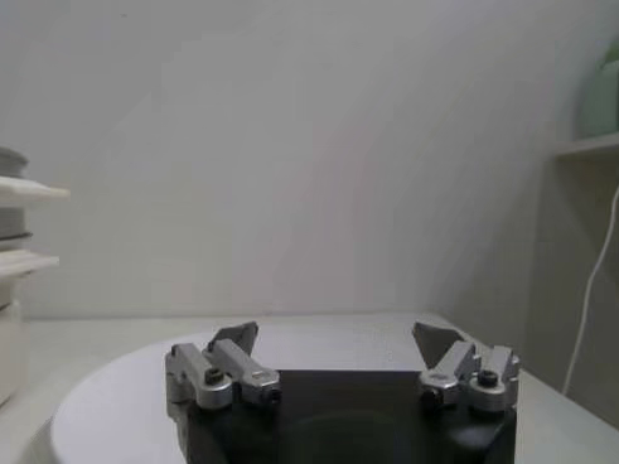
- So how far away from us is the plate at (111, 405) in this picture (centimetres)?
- Roughly 32.7 cm.
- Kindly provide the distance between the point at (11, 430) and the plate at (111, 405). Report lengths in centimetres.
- Around 7.6 cm, point to point.
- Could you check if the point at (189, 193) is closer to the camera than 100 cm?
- yes
